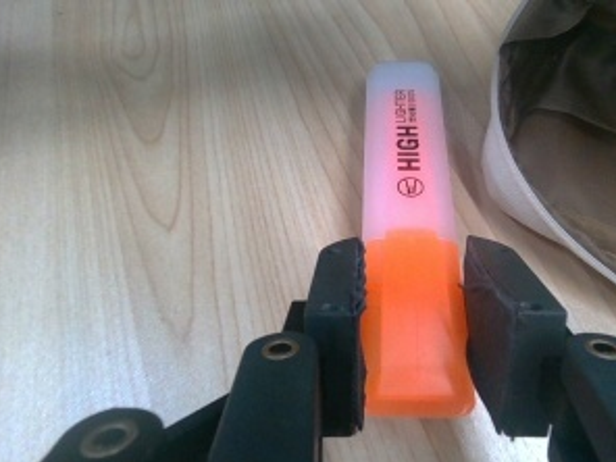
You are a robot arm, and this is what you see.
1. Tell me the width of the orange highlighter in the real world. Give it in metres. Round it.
0.02 metres
